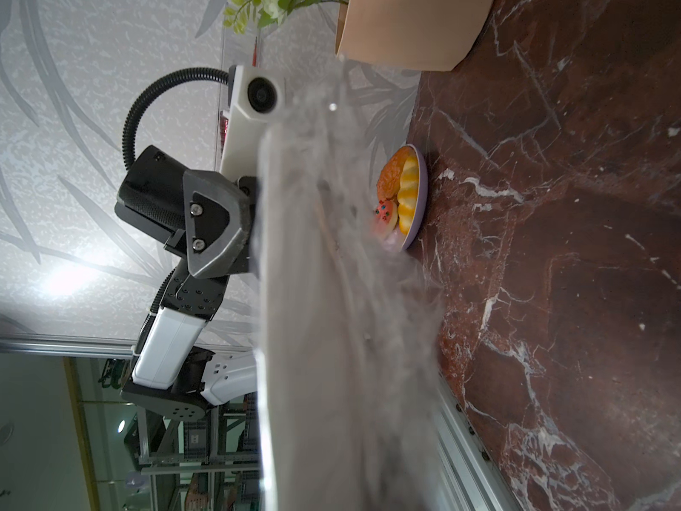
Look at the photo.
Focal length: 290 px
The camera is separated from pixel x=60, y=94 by 58.7 cm.
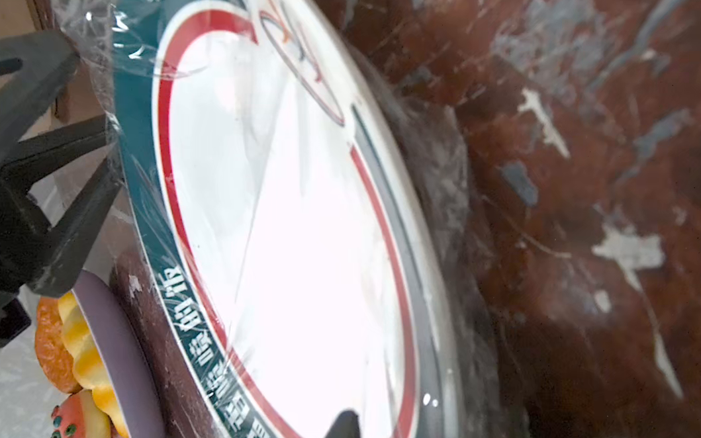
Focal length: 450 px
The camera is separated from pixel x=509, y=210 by 8.0 cm.
